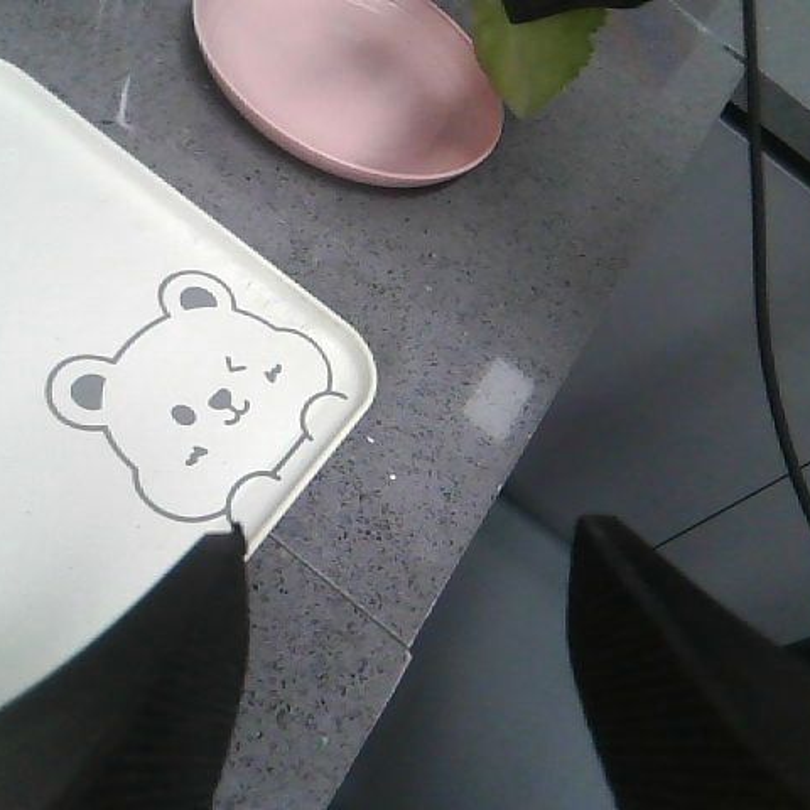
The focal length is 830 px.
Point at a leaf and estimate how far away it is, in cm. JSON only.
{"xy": [530, 59], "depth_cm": 42.3}
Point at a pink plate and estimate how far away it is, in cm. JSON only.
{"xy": [373, 88], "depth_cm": 52.2}
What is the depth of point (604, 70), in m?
0.652
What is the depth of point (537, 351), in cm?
46.3
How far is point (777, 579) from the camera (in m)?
1.191
